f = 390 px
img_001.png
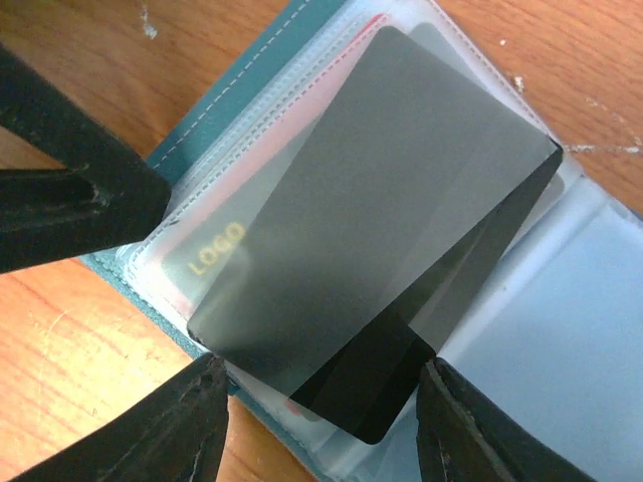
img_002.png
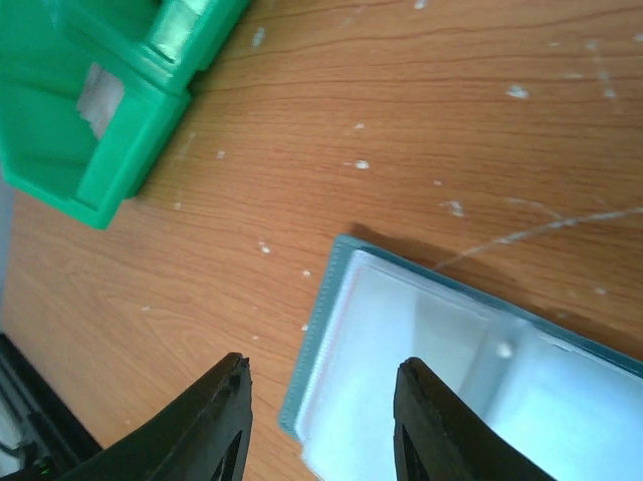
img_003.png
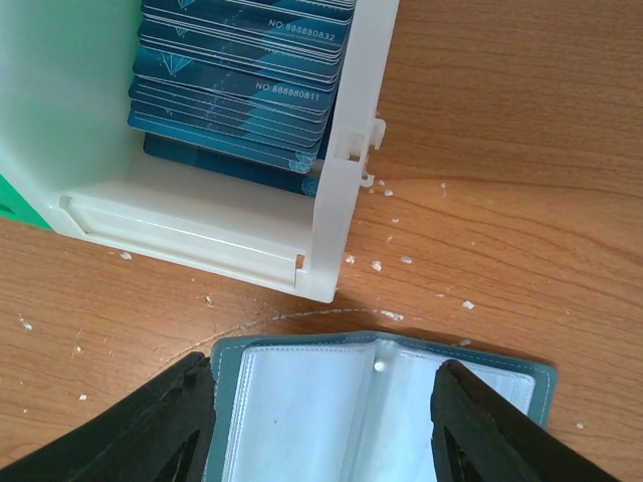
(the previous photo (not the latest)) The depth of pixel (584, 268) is 0.127m.
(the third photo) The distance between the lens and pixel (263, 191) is 0.179m.
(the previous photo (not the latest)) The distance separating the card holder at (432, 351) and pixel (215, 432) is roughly 0.092m.
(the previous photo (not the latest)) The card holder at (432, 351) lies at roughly 0.139m from the camera.
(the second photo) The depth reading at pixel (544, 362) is 0.125m.
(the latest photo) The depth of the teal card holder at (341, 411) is 0.174m.
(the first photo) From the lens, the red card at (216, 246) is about 0.090m away.
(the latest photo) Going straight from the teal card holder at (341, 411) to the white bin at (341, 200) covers 0.108m.
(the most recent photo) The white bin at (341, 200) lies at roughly 0.111m from the camera.
